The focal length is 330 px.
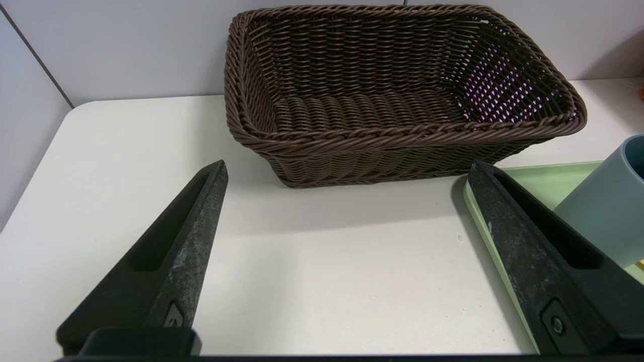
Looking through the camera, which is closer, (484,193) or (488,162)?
(484,193)

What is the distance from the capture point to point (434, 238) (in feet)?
0.967

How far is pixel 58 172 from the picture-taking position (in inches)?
12.78

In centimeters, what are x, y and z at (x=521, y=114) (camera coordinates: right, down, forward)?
(20.0, -6.3, 31.6)

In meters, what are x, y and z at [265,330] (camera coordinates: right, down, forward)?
(-0.040, 0.114, 0.243)

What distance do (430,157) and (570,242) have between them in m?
0.213

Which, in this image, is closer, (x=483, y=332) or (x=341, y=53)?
(x=483, y=332)

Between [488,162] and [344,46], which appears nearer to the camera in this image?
[488,162]

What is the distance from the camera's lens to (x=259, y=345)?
0.237 metres

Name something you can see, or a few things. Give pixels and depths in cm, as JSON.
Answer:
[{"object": "cup", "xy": [609, 211], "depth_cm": 23.4}, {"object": "dark basket", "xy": [403, 136], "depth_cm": 23.4}]

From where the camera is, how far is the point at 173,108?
388 millimetres

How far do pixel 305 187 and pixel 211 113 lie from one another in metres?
0.157

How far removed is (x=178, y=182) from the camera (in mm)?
323

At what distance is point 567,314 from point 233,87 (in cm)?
24.7

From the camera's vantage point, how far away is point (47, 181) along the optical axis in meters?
0.317

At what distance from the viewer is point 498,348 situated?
0.241 metres

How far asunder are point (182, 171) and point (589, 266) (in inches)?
12.89

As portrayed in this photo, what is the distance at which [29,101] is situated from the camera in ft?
1.087
